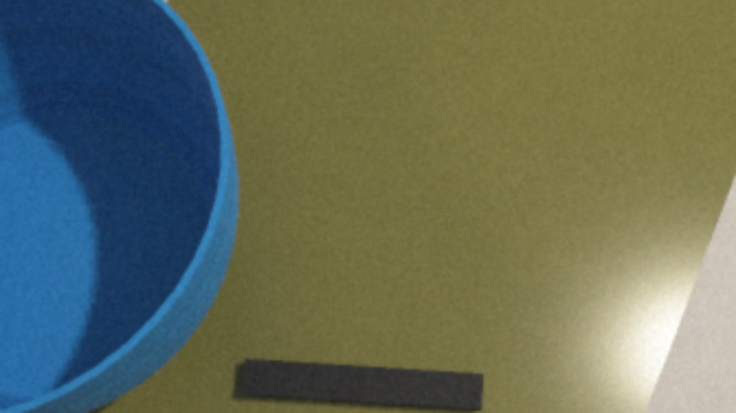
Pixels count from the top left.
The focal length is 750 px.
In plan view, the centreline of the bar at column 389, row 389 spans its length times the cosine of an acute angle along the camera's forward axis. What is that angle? 90°.
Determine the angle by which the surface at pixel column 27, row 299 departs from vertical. 90°.
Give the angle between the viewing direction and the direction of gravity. 22°.
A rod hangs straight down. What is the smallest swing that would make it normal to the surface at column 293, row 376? 0°.
